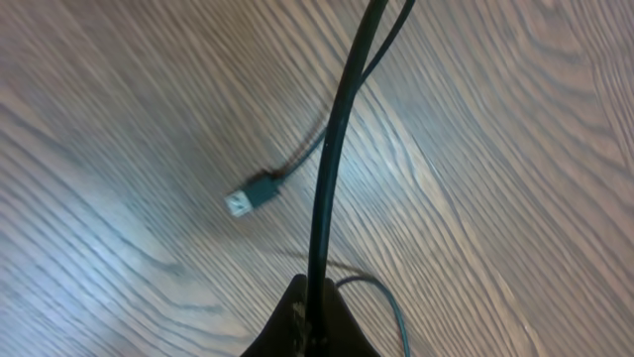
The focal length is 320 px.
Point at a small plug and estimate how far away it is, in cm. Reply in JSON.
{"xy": [259, 191], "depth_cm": 19.1}
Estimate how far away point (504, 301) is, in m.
0.239
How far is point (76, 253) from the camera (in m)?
0.187
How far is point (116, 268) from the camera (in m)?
0.192
